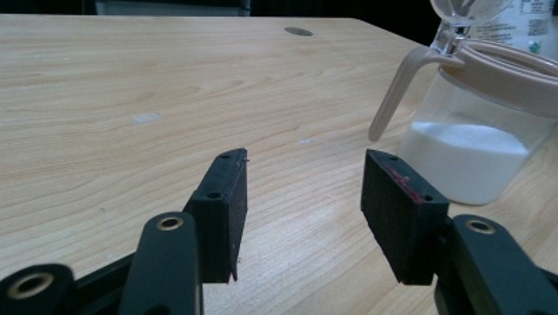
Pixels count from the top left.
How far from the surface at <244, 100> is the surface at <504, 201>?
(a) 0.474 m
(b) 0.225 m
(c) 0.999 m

b

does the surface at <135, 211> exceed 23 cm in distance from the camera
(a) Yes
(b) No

b

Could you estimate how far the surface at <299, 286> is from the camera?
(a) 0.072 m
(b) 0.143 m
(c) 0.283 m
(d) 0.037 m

b

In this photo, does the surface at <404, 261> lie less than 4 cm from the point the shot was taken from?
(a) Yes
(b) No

b

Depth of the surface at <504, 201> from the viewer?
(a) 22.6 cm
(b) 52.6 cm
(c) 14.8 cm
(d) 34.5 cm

a

